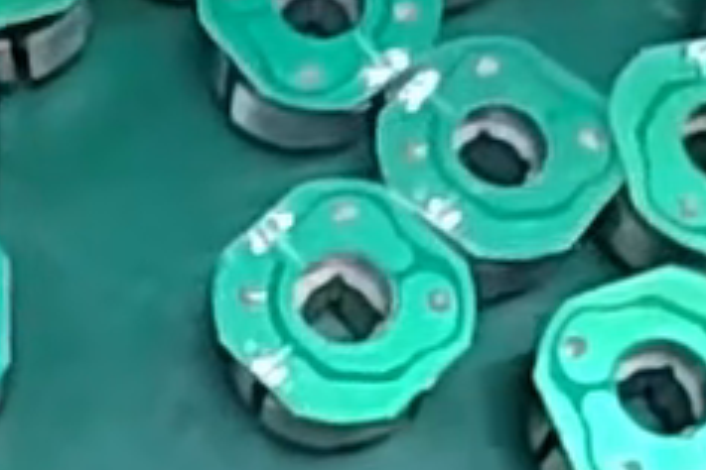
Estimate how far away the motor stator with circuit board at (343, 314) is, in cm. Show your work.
Edges: (246, 408), (431, 223)
True span ≈ 3.4 cm
Apparent span = √((431 - 246)² + (408 - 223)²) = 262 px
Focal length ≈ 1940 px
Distance from the camera = focal length · true span / apparent span = 1940 · 3.4 / 262 = 25.2 cm
